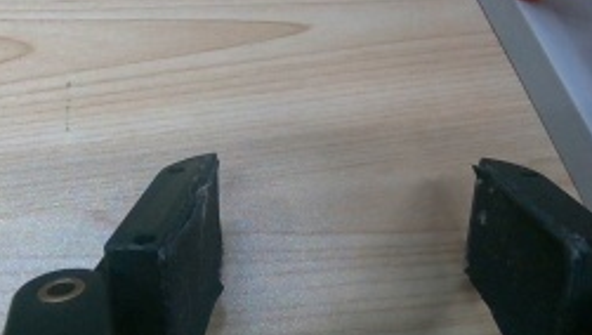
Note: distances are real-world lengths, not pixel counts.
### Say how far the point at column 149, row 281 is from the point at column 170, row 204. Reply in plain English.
The actual distance between the point at column 149, row 281 and the point at column 170, row 204 is close to 1.4 cm.

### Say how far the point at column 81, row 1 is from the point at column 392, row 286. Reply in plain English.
The actual distance between the point at column 81, row 1 and the point at column 392, row 286 is close to 11.2 cm.

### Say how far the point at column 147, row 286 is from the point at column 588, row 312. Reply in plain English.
The actual distance between the point at column 147, row 286 and the point at column 588, row 312 is close to 5.9 cm.

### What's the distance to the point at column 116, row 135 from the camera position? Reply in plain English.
From the look of it, the point at column 116, row 135 is 12.0 cm from the camera.

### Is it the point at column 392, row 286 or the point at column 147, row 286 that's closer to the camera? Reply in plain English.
Between the point at column 392, row 286 and the point at column 147, row 286, the one more in the foreground is the point at column 147, row 286.

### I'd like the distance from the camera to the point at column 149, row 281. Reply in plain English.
The camera is separated from the point at column 149, row 281 by 6.7 cm.

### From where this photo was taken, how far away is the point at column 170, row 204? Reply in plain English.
The z-distance from the camera to the point at column 170, row 204 is 7.7 cm.

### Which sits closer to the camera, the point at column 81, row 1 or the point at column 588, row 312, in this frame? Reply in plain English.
Of the point at column 81, row 1 and the point at column 588, row 312, the shallower in depth is the point at column 588, row 312.

